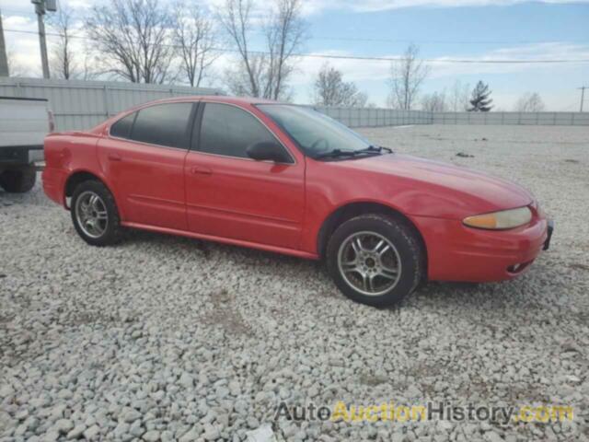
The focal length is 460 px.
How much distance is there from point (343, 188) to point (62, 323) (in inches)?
87.0

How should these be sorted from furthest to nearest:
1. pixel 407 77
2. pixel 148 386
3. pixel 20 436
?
pixel 407 77 > pixel 148 386 > pixel 20 436

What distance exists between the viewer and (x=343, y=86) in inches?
2360

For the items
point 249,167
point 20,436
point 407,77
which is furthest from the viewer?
point 407,77

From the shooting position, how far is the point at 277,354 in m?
2.86

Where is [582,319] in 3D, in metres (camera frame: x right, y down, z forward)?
(2.08, 0.72, 3.33)

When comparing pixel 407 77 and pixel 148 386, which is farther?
pixel 407 77

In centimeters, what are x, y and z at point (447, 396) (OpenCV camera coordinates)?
(83, 95, 248)

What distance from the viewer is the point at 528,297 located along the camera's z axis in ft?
12.1

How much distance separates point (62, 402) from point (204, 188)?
2.09 meters

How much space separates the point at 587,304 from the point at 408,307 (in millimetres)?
1421

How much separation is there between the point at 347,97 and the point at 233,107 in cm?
6005

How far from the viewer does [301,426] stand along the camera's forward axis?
7.34ft

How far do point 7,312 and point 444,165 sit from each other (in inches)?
142

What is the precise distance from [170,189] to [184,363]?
6.24ft

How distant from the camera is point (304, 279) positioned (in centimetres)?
403

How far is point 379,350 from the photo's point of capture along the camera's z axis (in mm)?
2922

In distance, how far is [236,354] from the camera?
284 cm

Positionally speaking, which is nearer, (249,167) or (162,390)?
(162,390)

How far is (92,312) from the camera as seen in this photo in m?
3.35

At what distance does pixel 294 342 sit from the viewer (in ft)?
9.88

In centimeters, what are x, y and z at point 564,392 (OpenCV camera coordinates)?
(147, 93, 251)

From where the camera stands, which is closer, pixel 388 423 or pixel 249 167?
pixel 388 423
